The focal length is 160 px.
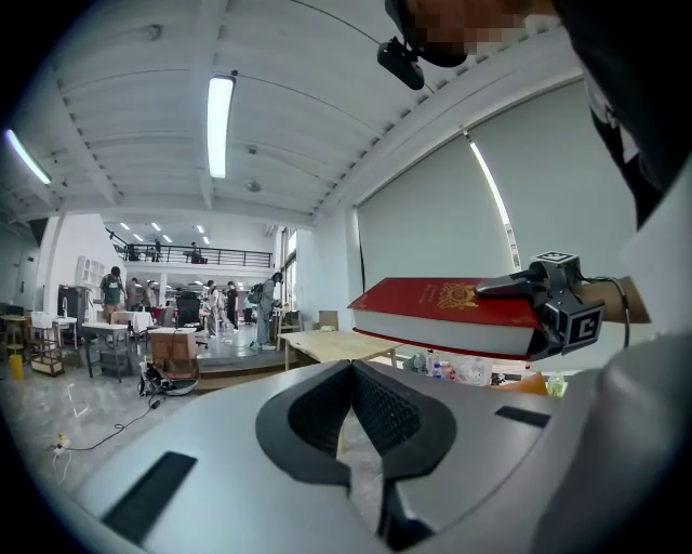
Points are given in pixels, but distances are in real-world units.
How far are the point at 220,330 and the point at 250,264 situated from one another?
76.07 inches

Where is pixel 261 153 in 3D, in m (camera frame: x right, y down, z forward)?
(-1.024, -1.484, 1.529)

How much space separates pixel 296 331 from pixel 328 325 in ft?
3.20

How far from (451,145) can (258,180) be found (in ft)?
7.91

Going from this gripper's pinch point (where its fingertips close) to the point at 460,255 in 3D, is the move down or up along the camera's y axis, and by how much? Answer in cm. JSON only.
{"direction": "up", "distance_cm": 23.4}

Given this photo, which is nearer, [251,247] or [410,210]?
[410,210]

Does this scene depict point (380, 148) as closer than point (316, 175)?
Yes

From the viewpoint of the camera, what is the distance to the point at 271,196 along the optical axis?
242.2 centimetres

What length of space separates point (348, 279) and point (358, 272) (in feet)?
0.58

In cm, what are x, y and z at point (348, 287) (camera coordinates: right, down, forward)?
(1.7, 12.5, 214.6)

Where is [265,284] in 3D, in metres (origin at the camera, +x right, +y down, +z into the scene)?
(-1.414, 0.107, 2.647)

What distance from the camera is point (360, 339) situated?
1560 millimetres

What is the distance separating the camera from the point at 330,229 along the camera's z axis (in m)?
2.65

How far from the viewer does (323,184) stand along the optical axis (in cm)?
228.8

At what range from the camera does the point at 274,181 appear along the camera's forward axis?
6.780 ft

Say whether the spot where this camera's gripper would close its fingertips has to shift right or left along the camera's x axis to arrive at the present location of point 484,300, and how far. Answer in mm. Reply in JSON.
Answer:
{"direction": "right", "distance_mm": 185}

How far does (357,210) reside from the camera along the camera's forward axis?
2.37m

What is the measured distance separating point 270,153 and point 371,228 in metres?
1.58

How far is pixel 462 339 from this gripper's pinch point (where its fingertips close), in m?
0.15

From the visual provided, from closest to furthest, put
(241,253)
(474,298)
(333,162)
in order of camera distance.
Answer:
(474,298) < (333,162) < (241,253)

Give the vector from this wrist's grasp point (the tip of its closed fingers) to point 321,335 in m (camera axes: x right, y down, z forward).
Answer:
(-0.307, 0.623, 1.717)

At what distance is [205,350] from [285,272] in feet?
9.42

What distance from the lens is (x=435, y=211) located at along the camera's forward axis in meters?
1.36

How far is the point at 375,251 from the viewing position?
2.02 m

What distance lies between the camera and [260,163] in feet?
5.55

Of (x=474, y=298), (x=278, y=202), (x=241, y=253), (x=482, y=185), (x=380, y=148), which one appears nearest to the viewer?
(x=474, y=298)

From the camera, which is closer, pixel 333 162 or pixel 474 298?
pixel 474 298
